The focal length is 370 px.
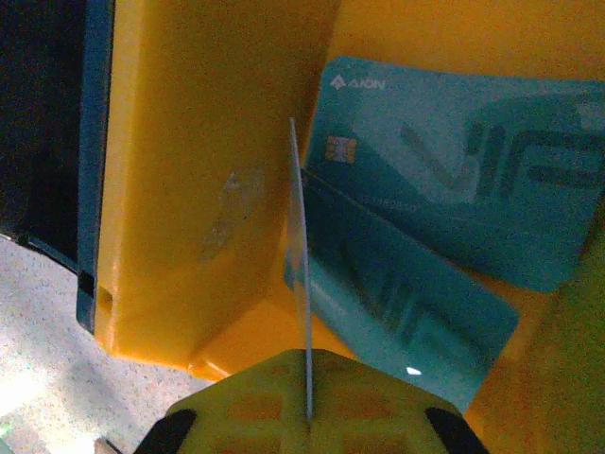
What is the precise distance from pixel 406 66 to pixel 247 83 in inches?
1.97

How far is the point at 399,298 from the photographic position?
120 mm

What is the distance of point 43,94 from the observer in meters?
0.164

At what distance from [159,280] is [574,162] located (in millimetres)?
116

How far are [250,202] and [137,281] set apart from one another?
0.043m

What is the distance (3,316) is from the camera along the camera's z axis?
32.4 centimetres

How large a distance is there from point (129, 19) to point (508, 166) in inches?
3.94

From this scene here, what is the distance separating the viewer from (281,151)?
0.413 ft

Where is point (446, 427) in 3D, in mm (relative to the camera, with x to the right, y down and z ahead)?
(22, 31, 57)

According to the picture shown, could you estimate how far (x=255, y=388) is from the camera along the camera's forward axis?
0.070m

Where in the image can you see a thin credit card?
[300, 273]

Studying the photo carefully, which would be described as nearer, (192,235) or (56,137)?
(192,235)

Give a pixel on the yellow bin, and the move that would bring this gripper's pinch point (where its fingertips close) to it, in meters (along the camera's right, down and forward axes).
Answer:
[189, 142], offset (-0.029, -0.056, -0.002)

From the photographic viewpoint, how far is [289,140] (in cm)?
12.7

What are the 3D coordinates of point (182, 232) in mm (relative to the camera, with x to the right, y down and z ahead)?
(-33, 0, 102)

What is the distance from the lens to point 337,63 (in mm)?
121

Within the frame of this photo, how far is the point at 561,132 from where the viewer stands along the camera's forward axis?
0.316 feet

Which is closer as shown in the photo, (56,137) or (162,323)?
(162,323)
